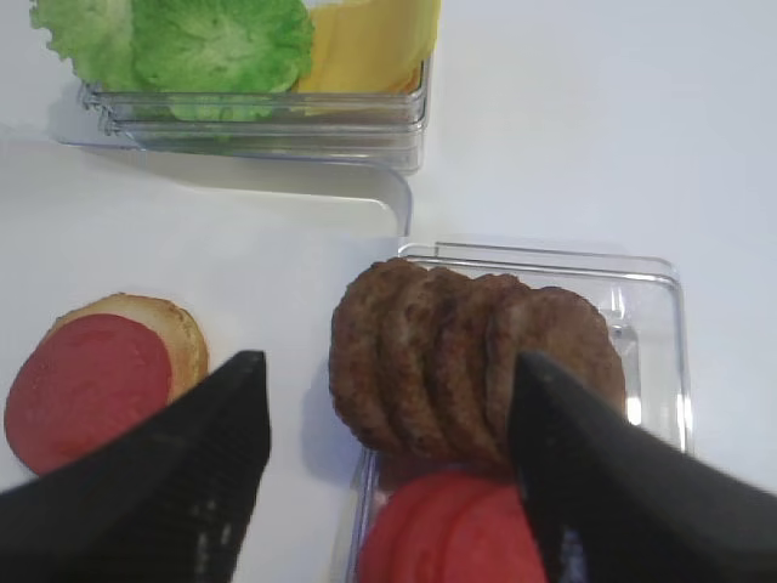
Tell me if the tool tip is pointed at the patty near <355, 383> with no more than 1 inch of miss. no
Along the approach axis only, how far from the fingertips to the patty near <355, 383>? around 3.9 inches
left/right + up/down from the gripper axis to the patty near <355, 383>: left: 0.5 inches; down: 2.3 inches
